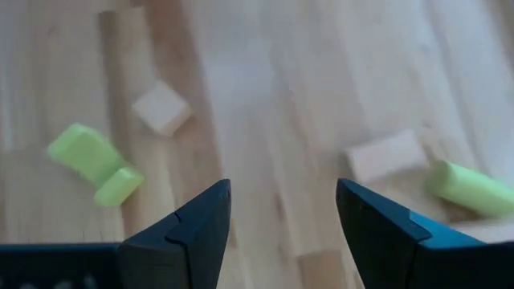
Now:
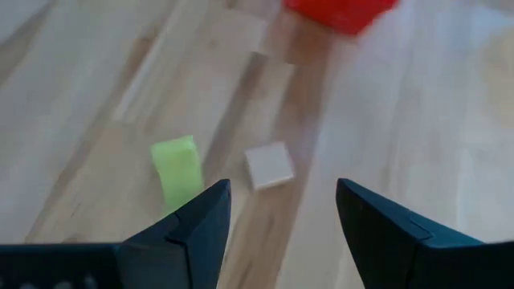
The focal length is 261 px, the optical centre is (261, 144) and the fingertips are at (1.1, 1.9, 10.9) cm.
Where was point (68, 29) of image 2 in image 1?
out of view
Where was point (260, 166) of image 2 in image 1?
[151, 111]
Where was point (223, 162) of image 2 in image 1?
[129, 127]
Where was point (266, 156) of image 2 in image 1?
[152, 100]
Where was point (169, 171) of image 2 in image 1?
[79, 160]
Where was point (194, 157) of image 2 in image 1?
[94, 136]
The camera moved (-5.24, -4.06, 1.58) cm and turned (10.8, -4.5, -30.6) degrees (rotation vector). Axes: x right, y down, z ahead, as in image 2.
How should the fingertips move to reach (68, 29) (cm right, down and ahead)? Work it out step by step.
Same point in image 1: out of view, so can't triangulate
Depth by eye: about 24.1 cm
Right of the camera: about -18.1 cm
Down from the camera: about -10.8 cm
Offset = (right, down, depth) - fingertips = (-18.1, -10.8, 24.1) - (1.1, 1.9, 10.9) = (-19.2, -12.7, 13.2) cm
Would the fingertips close on that exact spot? no
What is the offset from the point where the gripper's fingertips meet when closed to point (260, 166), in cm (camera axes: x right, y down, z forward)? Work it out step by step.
Same point in image 1: (151, 111)
Lens distortion: small
Without the rotation = (151, 111) rotated by (-10.8, 4.5, 30.6) degrees = (194, 115)
Shift in x = 194 - 260 = -66 px
Pixels from centre = 194 - 261 = -67 px
Depth = (focal length * move right - pixels from centre * move ahead) / shift = (261 * (-5.24) - (-67) * 1.58) / (-66) = (-1367.64 - (-105.86)) / (-66) = -1261.78 / (-66) = 19.1 cm
Right of the camera = (x - centre x) * depth / focal length = (260 - 261) * 19.1 / 261 = -0.1 cm
Down from the camera = (y - centre y) * depth / focal length = (166 - 144) * 19.1 / 261 = 1.6 cm
Offset = (right, down, depth) - fingertips = (-0.1, 1.6, 19.1) - (1.1, 1.9, 10.9) = (-1.2, -0.3, 8.2) cm
Would the fingertips close on that exact spot? no
